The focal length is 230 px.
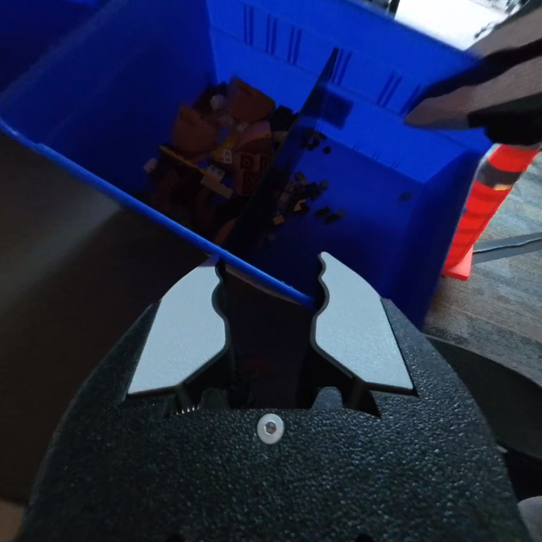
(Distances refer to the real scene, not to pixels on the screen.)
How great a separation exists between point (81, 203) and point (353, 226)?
266 millimetres

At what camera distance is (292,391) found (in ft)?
0.592

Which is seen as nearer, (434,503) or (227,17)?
(434,503)

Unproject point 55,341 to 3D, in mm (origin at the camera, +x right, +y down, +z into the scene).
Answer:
(-158, 51, 167)

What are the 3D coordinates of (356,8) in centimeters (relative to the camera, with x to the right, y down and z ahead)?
(6.2, -19.0, 16.5)

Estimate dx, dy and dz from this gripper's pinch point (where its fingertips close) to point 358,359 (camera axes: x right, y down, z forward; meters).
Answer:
(0.026, 0.035, -0.076)

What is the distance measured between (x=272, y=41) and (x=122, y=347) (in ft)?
0.892

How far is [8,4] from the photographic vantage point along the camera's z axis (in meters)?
0.183

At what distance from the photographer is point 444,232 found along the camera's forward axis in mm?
176

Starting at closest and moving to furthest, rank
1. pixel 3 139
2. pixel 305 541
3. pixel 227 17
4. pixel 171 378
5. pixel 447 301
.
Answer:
pixel 305 541
pixel 171 378
pixel 227 17
pixel 3 139
pixel 447 301

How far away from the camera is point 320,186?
0.785 feet

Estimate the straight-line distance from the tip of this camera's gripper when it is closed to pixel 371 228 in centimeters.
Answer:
14.0

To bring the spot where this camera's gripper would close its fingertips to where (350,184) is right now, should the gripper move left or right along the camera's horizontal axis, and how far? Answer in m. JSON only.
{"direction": "right", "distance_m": 0.085}

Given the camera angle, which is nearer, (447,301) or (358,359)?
(358,359)

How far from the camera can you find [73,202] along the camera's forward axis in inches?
8.54

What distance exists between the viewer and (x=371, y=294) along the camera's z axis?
0.094 metres

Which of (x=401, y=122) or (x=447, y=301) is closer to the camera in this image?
(x=401, y=122)

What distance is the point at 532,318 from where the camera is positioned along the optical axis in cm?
110.4

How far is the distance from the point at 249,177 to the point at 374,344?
0.188 meters

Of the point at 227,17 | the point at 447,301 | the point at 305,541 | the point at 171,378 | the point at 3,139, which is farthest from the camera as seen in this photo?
the point at 447,301

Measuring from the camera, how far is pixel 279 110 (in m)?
0.240

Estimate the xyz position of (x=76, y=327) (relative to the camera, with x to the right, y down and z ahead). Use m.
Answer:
(-0.148, 0.043, 0.173)

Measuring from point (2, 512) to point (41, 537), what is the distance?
16.7cm

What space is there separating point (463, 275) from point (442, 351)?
0.961m

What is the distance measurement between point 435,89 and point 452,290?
1.209 meters

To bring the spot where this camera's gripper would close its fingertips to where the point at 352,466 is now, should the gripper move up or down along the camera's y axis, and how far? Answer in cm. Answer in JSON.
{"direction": "down", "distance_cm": 4.7}

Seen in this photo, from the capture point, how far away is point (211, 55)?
0.236 meters
